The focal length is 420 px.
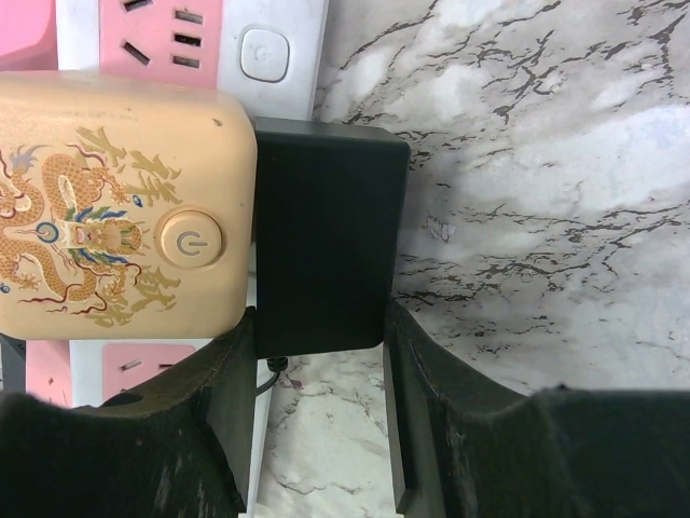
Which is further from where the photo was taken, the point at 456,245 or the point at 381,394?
the point at 381,394

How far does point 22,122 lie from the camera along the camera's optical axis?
8.6 cm

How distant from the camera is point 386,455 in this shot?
18.0 centimetres

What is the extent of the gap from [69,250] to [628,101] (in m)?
0.147

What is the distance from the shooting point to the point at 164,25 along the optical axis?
12.7 cm

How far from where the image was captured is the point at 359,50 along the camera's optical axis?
0.153 m

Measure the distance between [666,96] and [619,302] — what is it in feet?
0.187

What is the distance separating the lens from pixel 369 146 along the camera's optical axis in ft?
0.392

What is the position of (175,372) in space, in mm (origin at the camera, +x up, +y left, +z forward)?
(-24, 37, 90)

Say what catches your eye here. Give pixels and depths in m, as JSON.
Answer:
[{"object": "tan block", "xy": [119, 205], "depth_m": 0.094}, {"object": "black plug", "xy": [322, 217], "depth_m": 0.124}]

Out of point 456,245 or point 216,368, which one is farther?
point 456,245

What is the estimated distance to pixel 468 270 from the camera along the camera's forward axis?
0.146 metres

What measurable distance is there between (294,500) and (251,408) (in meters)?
0.133

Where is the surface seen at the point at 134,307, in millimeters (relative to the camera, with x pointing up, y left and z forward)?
(-11, 53, 103)

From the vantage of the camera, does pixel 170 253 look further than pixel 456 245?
No

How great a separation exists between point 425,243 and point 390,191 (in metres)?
0.034

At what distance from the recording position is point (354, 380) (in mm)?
182

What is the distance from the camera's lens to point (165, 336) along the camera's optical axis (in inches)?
4.27
